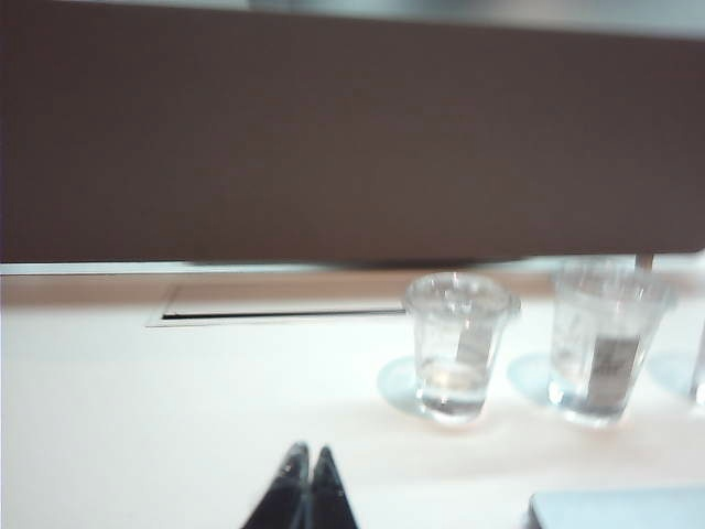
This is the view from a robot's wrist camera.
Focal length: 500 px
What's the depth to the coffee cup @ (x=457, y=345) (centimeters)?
40.7 centimeters.
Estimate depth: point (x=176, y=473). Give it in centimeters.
37.1 centimeters.
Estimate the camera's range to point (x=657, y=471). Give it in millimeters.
387 millimeters.
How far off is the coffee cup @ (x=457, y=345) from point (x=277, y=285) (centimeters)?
34.5 centimeters.
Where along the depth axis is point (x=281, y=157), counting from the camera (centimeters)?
63.8 centimeters.
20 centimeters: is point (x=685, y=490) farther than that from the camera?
Yes.
